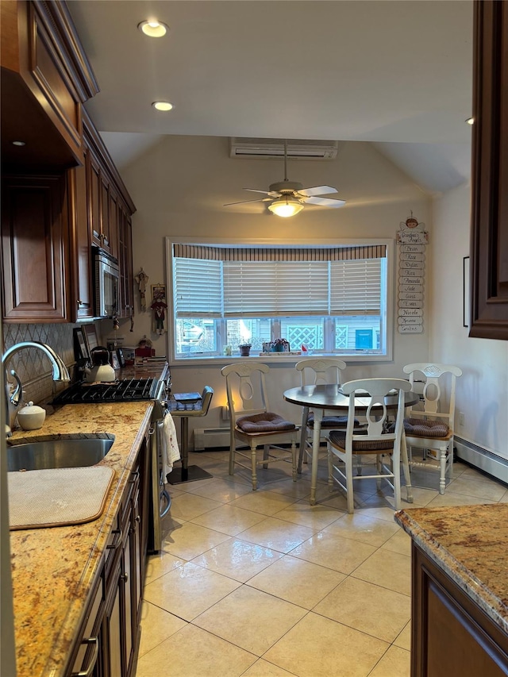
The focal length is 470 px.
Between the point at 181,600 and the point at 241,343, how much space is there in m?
3.12

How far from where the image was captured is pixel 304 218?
493 cm

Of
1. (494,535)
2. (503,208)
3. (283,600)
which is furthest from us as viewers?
(283,600)

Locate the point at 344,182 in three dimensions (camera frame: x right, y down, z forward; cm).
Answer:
(95, -163, 493)

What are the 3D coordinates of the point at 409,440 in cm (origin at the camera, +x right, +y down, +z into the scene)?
(128, 84, 388)

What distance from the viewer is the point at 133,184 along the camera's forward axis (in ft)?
15.2

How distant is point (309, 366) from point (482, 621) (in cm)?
369

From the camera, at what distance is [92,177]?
270cm

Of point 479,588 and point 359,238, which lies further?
point 359,238

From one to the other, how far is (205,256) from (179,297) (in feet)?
1.66

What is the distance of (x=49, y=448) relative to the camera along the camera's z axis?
6.57ft

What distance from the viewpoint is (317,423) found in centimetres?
351

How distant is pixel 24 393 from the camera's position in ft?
7.80

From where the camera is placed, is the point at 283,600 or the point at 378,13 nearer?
the point at 378,13

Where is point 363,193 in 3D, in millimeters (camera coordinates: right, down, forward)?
(1161, -1534, 4973)

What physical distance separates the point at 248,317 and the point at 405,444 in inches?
86.6

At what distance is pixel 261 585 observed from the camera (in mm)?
2518

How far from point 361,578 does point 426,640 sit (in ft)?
4.73

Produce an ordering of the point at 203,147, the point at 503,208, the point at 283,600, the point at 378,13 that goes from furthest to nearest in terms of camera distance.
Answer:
the point at 203,147 → the point at 283,600 → the point at 378,13 → the point at 503,208

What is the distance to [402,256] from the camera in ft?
16.6

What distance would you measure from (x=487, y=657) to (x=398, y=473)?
8.23 ft

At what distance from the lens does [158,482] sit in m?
2.78
